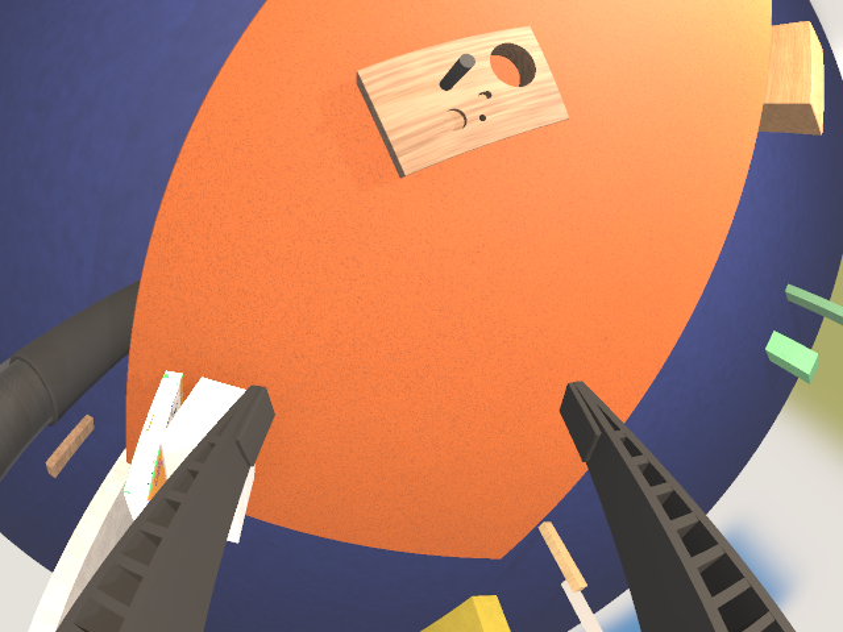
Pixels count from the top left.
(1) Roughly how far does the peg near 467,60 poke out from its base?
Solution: 44mm
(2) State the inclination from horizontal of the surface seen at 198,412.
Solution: 90 deg
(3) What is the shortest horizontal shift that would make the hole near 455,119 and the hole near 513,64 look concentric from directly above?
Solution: 61mm
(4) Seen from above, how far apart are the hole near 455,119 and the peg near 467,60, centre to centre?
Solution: 24mm
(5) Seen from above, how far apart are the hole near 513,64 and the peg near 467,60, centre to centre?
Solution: 51mm
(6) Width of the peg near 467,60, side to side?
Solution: 8mm
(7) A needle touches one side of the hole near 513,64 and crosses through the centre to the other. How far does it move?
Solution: 34mm
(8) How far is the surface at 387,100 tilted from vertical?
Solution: 90 deg
